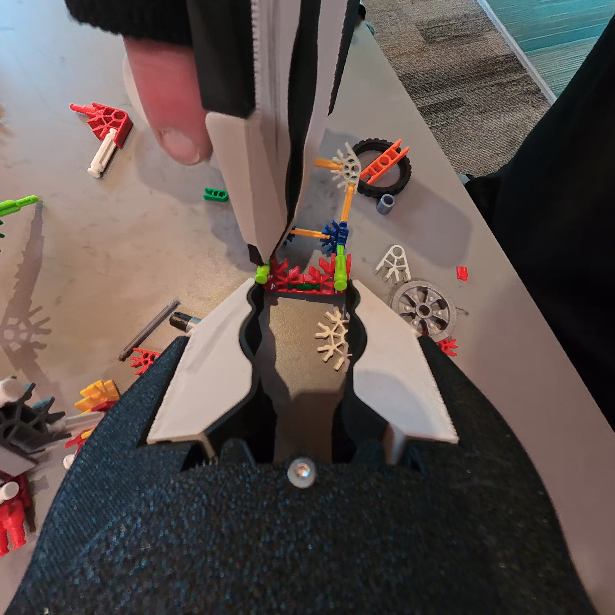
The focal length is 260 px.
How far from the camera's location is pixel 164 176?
6.43 inches

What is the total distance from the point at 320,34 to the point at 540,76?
1.973 metres

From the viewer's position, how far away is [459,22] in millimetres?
1326

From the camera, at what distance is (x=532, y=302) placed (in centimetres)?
16.9

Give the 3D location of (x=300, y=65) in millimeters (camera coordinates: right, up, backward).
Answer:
(-2, 81, -86)

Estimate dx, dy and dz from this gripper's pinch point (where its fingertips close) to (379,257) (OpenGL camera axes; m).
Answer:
(0.046, 0.017, -0.014)

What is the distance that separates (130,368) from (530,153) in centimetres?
31.2

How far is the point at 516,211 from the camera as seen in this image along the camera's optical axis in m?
0.208

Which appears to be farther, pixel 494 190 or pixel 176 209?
pixel 494 190

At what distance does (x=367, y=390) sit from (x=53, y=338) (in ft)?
0.529

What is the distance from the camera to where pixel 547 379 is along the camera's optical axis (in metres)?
0.157

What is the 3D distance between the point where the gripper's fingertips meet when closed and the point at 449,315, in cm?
8.6

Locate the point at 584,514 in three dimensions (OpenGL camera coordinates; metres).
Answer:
(0.151, -0.113, -0.141)

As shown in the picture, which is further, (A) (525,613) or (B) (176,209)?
(B) (176,209)

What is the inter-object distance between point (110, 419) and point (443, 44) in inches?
76.32

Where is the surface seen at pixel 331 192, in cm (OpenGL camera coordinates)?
(1.6, 7.8, -17.4)

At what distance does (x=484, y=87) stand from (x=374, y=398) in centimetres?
179.3

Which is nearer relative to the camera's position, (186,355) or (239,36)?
(239,36)

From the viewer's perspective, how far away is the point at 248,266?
6.11 inches

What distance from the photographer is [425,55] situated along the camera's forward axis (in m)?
1.246

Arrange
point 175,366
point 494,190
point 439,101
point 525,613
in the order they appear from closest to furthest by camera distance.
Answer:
point 525,613 → point 175,366 → point 494,190 → point 439,101

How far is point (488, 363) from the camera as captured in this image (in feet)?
0.512

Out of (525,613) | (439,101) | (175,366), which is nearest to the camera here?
(525,613)

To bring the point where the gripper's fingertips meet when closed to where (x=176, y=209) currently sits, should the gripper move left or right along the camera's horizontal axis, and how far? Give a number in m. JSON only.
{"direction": "left", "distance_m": 0.081}

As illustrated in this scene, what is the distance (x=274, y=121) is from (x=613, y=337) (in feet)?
0.824

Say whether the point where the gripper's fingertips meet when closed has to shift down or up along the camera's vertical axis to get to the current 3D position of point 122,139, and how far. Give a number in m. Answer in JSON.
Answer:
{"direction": "up", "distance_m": 0.091}

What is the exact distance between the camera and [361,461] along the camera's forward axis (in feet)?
0.185
